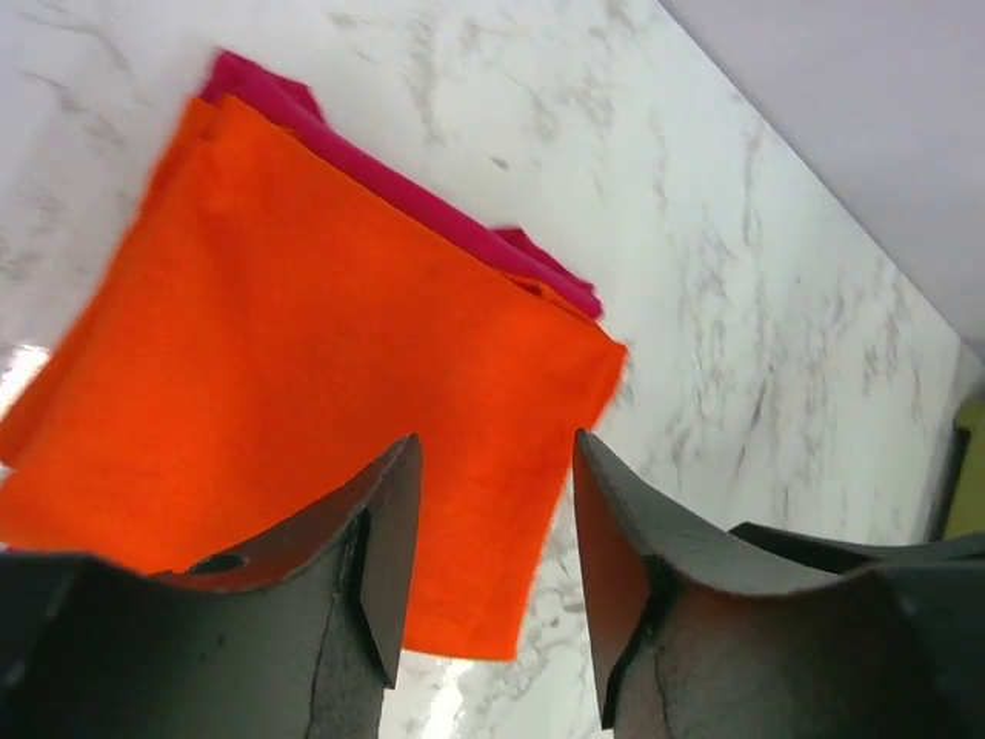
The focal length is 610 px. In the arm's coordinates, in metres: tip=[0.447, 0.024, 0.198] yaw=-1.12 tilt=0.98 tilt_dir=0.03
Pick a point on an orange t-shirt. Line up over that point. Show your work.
Orange t-shirt: pixel (293, 356)
Where the gripper would land: (338, 410)
Gap right in the picture ≈ -0.020 m
Gap up in the picture ≈ 0.024 m
Picture right, in the arm's axes = (cos(yaw), sin(yaw)) = (cos(-1.12), sin(-1.12)) = (0.436, -0.900)
Picture up, in the arm's axes = (-sin(yaw), cos(yaw)) = (0.900, 0.436)
Move = gap right × picture right + gap up × picture up = -0.020 × (0.436, -0.900) + 0.024 × (0.900, 0.436) = (0.013, 0.028) m
Target = tip + move = (0.447, 0.024) + (0.013, 0.028) = (0.460, 0.052) m
Distance to move = √(0.013² + 0.028²) = 0.031 m
Lined up already (within 0.02 m)? 0.031 ≥ 0.02, so no
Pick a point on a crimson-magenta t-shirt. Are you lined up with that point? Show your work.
Crimson-magenta t-shirt: pixel (385, 187)
Where the gripper would land: (338, 410)
Gap right in the picture ≈ 0.026 m
Gap up in the picture ≈ 0.104 m
Picture right, in the arm's axes = (cos(yaw), sin(yaw)) = (cos(-1.12), sin(-1.12)) = (0.436, -0.900)
Picture up, in the arm's axes = (-sin(yaw), cos(yaw)) = (0.900, 0.436)
Move = gap right × picture right + gap up × picture up = 0.026 × (0.436, -0.900) + 0.104 × (0.900, 0.436) = (0.105, 0.022) m
Target = tip + move = (0.447, 0.024) + (0.105, 0.022) = (0.552, 0.046) m
Distance to move = √(0.105² + 0.022²) = 0.107 m
Lined up (within 0.02 m)? 0.107 ≥ 0.02, so no
